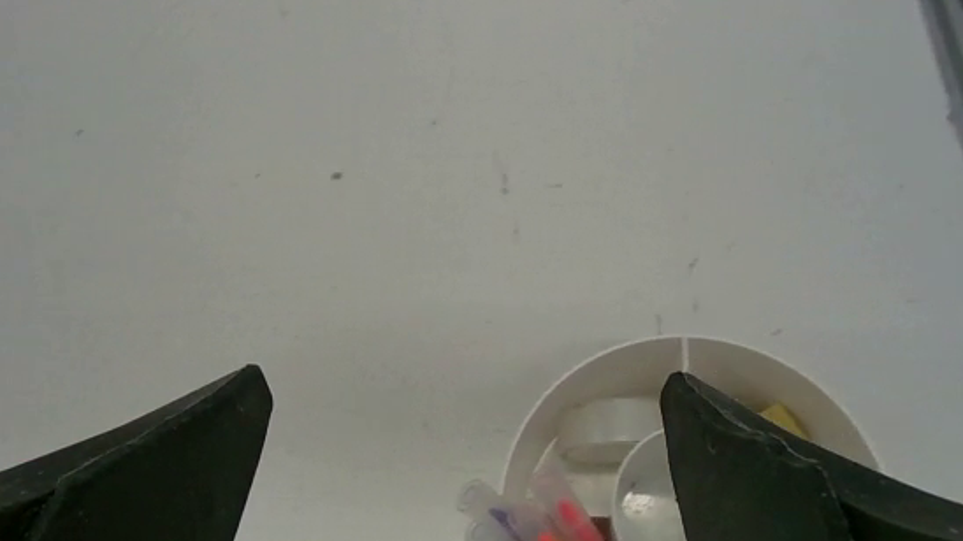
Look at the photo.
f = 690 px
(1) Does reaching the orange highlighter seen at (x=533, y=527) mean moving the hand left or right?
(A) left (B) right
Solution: B
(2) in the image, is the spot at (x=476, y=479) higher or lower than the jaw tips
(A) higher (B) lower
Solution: B
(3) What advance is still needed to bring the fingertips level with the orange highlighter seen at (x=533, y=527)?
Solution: 0.017 m
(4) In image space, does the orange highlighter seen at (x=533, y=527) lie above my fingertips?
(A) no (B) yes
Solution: A
